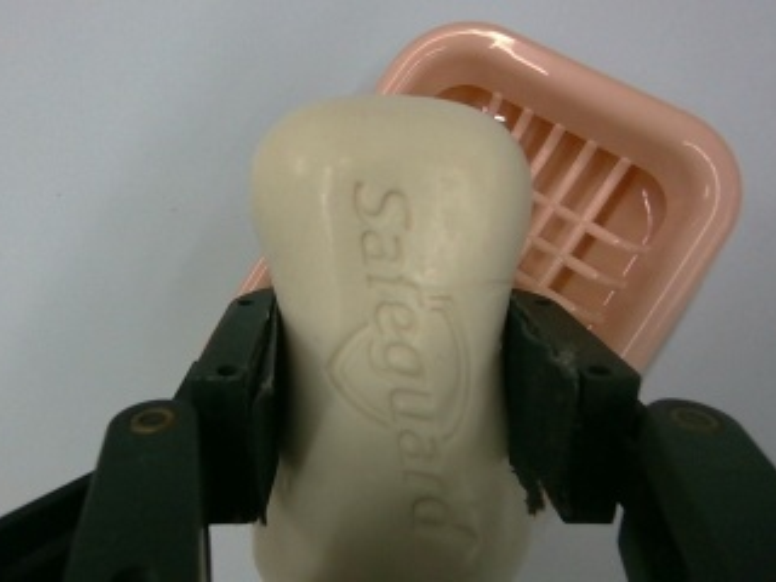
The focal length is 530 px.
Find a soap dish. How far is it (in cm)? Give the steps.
Location: (631, 163)
Endpoints: (398, 58), (704, 268)
Apparent span = sqrt((704 - 398)^2 + (268 - 58)^2) = 371 px
Real span: about 8.4 cm
Depth = focal length * real span / apparent span = 530 * 8.4 / 371 = 12.0 cm
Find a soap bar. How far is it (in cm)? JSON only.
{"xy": [391, 200], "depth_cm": 8.0}
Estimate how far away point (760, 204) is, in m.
0.135
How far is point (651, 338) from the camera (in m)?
0.109
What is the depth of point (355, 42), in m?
0.171
